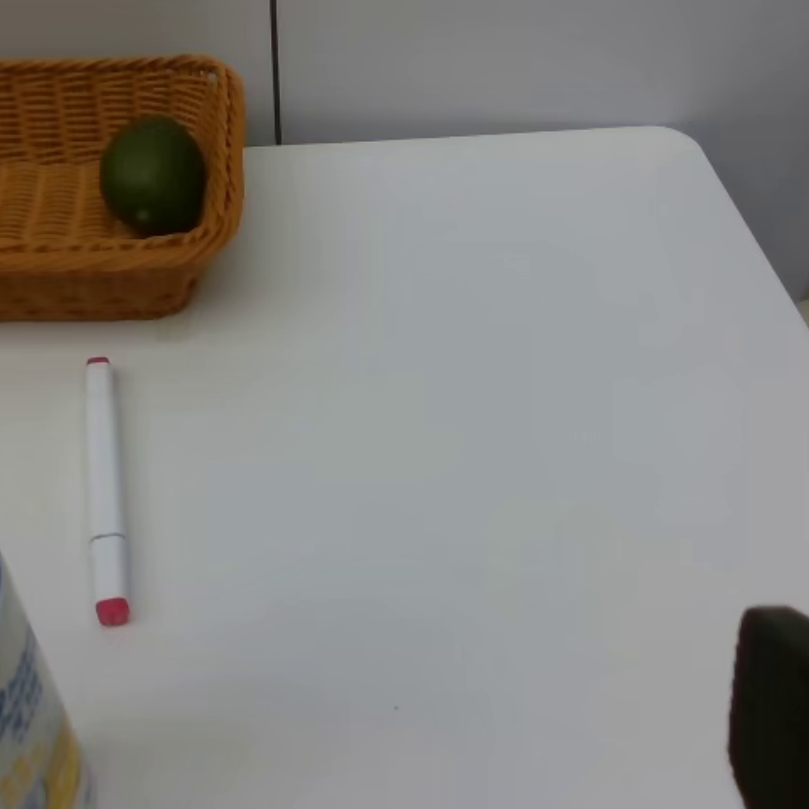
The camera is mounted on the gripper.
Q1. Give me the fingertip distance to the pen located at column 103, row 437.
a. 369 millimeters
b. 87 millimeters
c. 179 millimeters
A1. a

